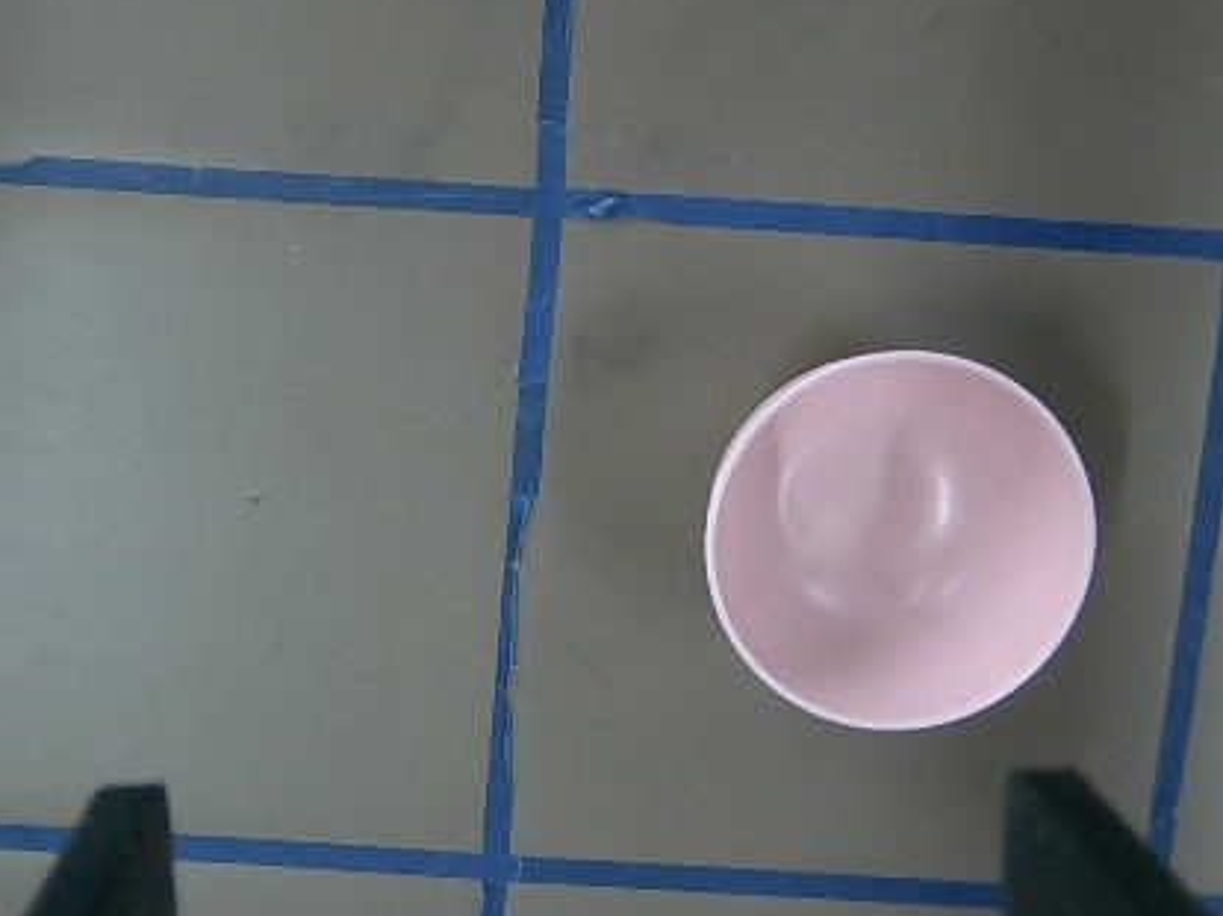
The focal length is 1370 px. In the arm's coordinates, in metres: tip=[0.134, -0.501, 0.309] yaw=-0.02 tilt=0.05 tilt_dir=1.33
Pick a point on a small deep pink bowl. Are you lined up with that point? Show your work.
Small deep pink bowl: at (900, 540)
Where the gripper would land: (512, 431)
Gap right in the image ≈ 0.133 m
Gap up in the image ≈ -0.041 m
Image right, in the arm's axes = (cos(yaw), sin(yaw)) = (cos(-0.02), sin(-0.02)) = (1.000, -0.020)
Image up, in the arm's axes = (-sin(yaw), cos(yaw)) = (0.020, 1.000)
Move = gap right * image right + gap up * image up = 0.133 * (1.000, -0.020) + (-0.041) * (0.020, 1.000) = (0.132, -0.044) m
Goal = tip + move = (0.134, -0.501) + (0.132, -0.044) = (0.266, -0.545) m
Distance to move = sqrt(0.132^2 + (-0.044)^2) = 0.139 m
Lined up (within 0.02 m)? 0.139 >= 0.02, so no
